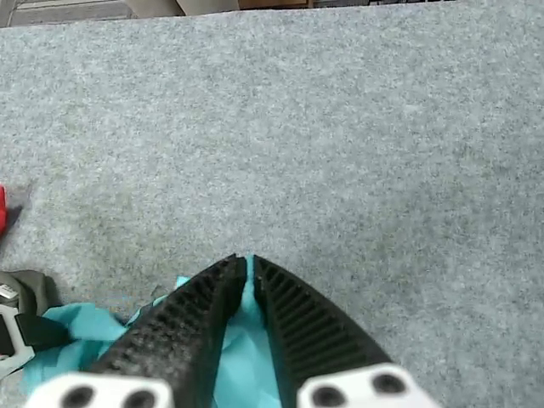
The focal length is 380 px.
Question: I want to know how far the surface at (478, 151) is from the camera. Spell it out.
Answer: Thirty centimetres

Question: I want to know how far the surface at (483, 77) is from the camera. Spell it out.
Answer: Thirty-one centimetres

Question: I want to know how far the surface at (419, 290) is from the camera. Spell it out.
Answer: Twenty-nine centimetres

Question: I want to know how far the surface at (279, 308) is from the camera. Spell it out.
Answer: Eleven centimetres

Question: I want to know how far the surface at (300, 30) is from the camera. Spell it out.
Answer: Thirty-six centimetres

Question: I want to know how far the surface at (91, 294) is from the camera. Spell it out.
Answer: Thirty-six centimetres

